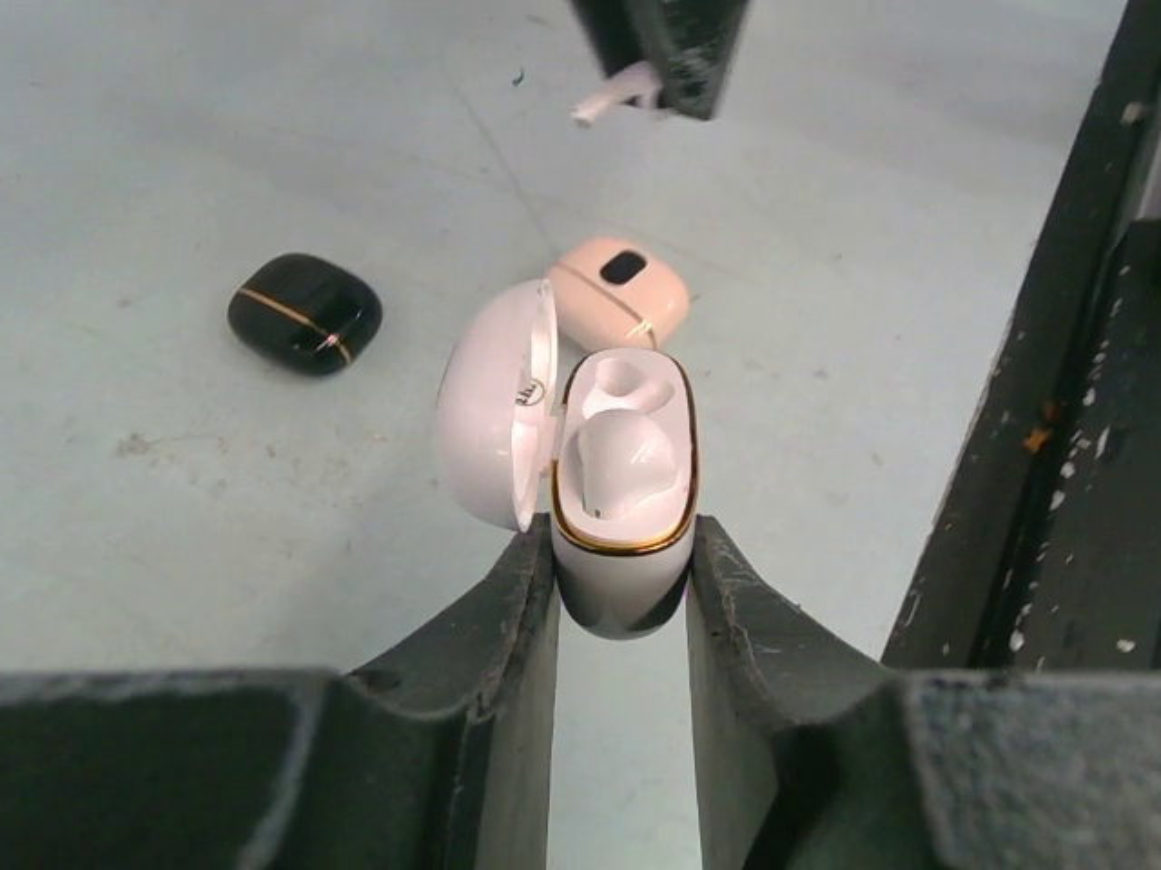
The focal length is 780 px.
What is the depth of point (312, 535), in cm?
26.4
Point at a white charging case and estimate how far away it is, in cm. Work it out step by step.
Position in the image: (619, 461)
Edge pixels: (465, 332), (690, 553)
Span in pixels = √((690 − 465)² + (553 − 332)²) = 315 px
Physical span ≈ 4.8 cm
Depth = focal length × physical span ÷ span in pixels = 780 × 4.8 ÷ 315 = 11.9 cm
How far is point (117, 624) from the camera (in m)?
0.25
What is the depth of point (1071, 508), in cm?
26.2
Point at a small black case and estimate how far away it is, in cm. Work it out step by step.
Position in the image: (303, 309)
Edge pixels: (254, 275), (359, 354)
Span in pixels = √((359 − 254)² + (354 − 275)²) = 131 px
Physical span ≈ 5.1 cm
Depth = focal length × physical span ÷ span in pixels = 780 × 5.1 ÷ 131 = 30.4 cm
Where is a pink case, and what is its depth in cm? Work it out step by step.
Position in the image: (619, 294)
Edge pixels: (572, 340), (653, 259)
Span in pixels = √((653 − 572)² + (340 − 259)²) = 115 px
Physical span ≈ 4.3 cm
Depth = focal length × physical span ÷ span in pixels = 780 × 4.3 ÷ 115 = 29.2 cm
